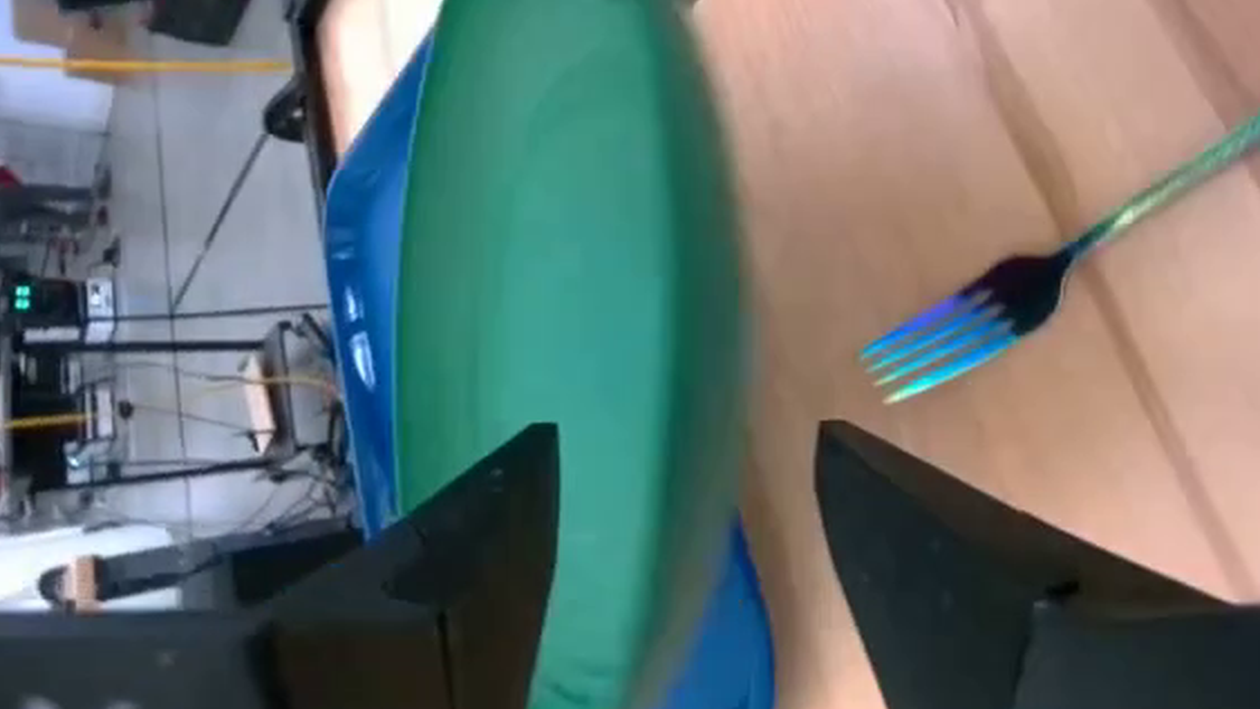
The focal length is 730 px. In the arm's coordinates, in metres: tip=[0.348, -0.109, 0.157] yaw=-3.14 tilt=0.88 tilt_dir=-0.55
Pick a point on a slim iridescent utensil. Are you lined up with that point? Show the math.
Slim iridescent utensil: pixel (972, 325)
Spot straight below the gripper: (1057, 415)
Offset right in the picture: about -0.025 m
Offset up in the picture: about 0.029 m
Picture right, in the arm's axes = (cos(yaw), sin(yaw)) = (cos(-3.14), sin(-3.14)) = (-1.000, -0.002)
Picture up, in the arm's axes = (-sin(yaw), cos(yaw)) = (0.002, -1.000)
Move = offset right * picture right + offset up * picture up = -0.025 * (-1.000, -0.002) + 0.029 * (0.002, -1.000) = (0.025, -0.029) m
Goal = tip + move = (0.348, -0.109) + (0.025, -0.029) = (0.373, -0.138) m
Length of the move = sqrt(0.025^2 + (-0.029)^2) = 0.038 m
Lined up (within 0.02 m)? 0.038 >= 0.02, so no
